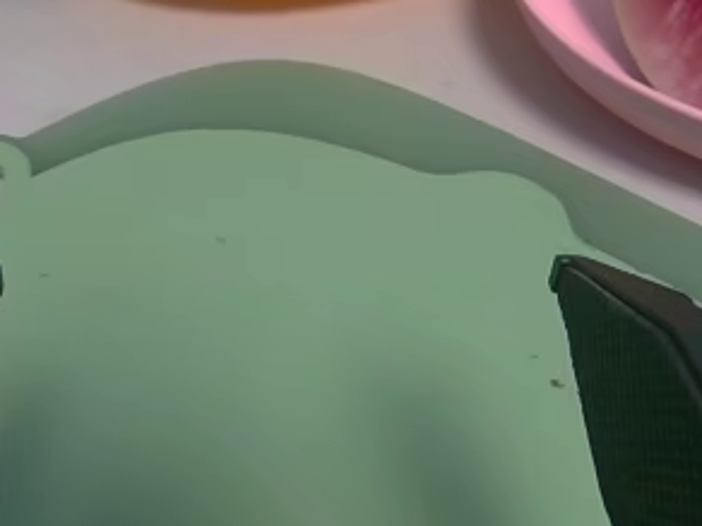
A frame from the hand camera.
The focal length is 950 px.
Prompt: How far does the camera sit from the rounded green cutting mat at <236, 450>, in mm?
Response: roughly 191 mm

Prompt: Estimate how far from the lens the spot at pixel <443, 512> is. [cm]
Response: roughly 18.1 cm

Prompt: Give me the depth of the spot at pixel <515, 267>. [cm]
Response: roughly 22.5 cm

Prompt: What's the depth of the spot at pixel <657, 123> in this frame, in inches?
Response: roughly 9.3 in

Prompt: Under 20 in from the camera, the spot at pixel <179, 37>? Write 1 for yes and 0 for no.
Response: 1

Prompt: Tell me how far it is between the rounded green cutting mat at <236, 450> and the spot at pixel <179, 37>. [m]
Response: roughly 0.166 m

